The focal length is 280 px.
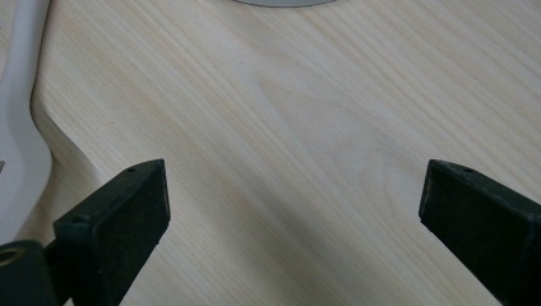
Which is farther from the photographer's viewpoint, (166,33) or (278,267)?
(166,33)

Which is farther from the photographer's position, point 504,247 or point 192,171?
point 192,171

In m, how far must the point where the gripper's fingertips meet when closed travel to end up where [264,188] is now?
0.04

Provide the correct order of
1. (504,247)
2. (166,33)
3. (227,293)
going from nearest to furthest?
(504,247) < (227,293) < (166,33)

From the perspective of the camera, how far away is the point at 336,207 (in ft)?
0.50

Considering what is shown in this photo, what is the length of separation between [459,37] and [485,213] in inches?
6.11

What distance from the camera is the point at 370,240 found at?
15.1 cm

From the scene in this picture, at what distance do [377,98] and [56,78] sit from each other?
0.615 feet

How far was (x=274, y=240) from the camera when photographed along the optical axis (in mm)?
148

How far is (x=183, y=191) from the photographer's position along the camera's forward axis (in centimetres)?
15.1

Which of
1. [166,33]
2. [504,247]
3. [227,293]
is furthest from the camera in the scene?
[166,33]

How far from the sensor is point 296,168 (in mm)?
156

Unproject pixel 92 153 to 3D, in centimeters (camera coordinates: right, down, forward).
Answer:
(-9.8, 0.1, 15.2)

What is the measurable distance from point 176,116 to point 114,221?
104mm

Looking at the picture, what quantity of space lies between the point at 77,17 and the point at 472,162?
251 millimetres

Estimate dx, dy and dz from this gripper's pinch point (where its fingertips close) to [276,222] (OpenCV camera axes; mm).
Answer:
(-5, 31, 38)

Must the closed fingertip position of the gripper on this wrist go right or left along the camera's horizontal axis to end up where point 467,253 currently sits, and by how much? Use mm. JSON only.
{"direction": "right", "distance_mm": 46}

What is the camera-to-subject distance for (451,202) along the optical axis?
0.266 feet

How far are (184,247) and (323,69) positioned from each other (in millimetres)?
129

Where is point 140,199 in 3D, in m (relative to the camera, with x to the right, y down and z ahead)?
(-0.034, 0.012, 0.073)

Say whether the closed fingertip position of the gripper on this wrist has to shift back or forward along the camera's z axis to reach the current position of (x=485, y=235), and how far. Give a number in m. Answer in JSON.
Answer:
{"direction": "back", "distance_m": 0.043}

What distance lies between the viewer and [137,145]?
0.15 metres

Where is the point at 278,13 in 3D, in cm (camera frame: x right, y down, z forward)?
(0.6, -8.7, 17.3)

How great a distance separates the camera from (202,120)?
158 mm

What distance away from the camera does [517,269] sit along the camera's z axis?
6.1 cm

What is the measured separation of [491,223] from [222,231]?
116 mm
